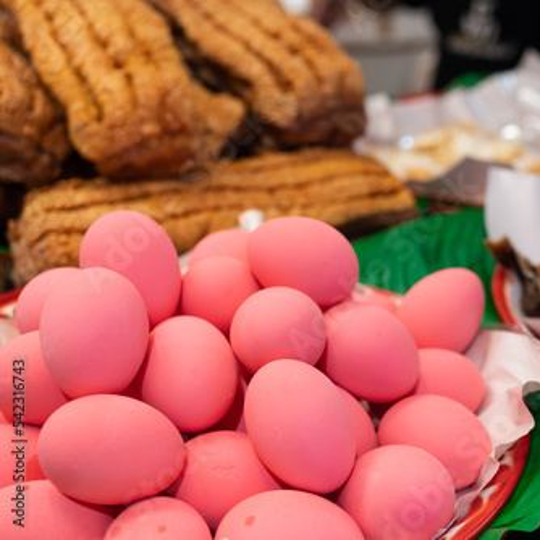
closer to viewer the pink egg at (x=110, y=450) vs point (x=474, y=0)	the pink egg at (x=110, y=450)
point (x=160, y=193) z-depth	64.4 centimetres
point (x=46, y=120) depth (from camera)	62.4 centimetres
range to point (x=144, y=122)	61.9 centimetres
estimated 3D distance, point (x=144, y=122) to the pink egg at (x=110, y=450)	23.7 centimetres
